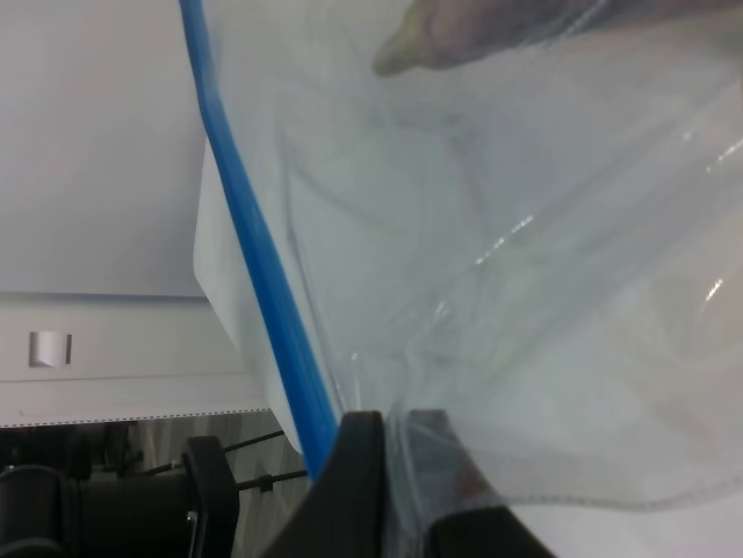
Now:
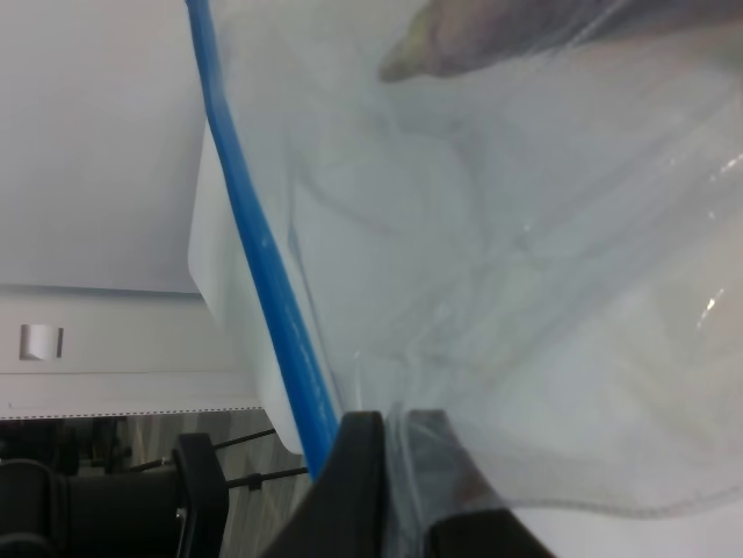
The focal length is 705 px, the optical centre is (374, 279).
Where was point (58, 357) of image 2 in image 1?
[67, 363]
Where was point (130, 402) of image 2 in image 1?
[140, 407]
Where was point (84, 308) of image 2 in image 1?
[92, 314]
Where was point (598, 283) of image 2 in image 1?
[604, 273]
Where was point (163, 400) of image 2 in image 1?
[172, 404]
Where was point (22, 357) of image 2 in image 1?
[31, 364]
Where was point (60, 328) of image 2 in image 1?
[69, 334]
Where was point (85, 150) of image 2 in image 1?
[87, 156]
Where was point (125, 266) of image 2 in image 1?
[131, 271]
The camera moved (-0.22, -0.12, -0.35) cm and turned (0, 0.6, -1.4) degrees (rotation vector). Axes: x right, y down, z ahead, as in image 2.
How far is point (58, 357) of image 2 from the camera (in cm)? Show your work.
Match in image 1: (67, 363)
Lens distortion: small
With the camera's turn undone = (67, 363) rotated by (0, -0.6, 1.4) degrees = (56, 356)
Disparity in x = 56 - 58 = -2 px, too small to triangulate
Depth by eye ≈ 137.1 cm
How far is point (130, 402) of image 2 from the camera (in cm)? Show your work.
Match in image 1: (140, 407)
Lens distortion: small
With the camera's turn undone = (140, 407) rotated by (0, -0.6, 1.4) degrees = (129, 402)
Disparity in x = 129 - 130 = -1 px, too small to triangulate
Depth by eye ≈ 142.4 cm
